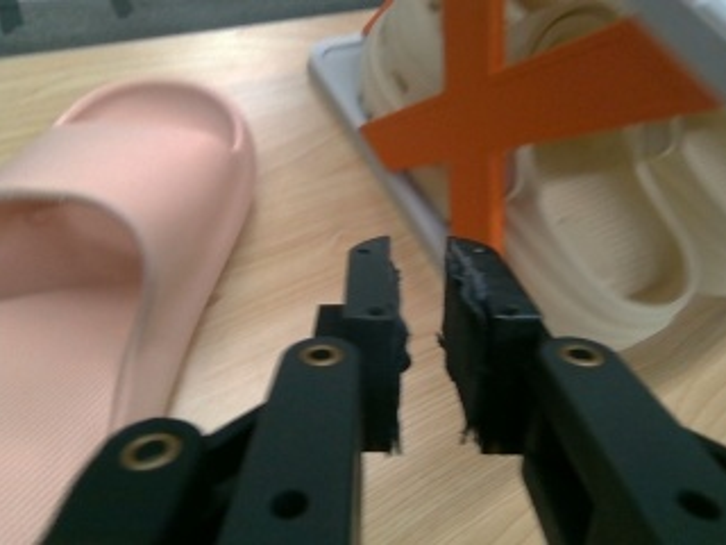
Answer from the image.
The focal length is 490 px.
the pink slipper located at (x=60, y=284) camera depth - 23 centimeters
distance between the pink slipper located at (x=60, y=284) and the spot at (x=509, y=82) - 21 centimeters
nearest pick (the spot at (x=611, y=32), the spot at (x=289, y=275)) - The spot at (x=611, y=32)
